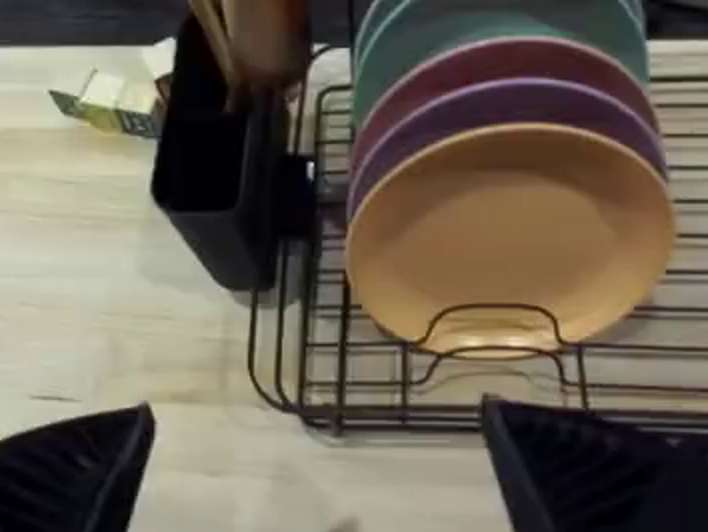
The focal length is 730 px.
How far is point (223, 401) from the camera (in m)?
0.487
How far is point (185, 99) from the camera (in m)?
0.443
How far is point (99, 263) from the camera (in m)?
0.539
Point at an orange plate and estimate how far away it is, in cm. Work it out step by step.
Position in the image: (523, 217)
Edge pixels: (349, 241), (673, 241)
Size in the image = 673 − 349 = 324 px
Physical size ≈ 17.2 cm
Distance = focal length × physical size / size in the image = 730 × 17.2 / 324 = 38.8 cm
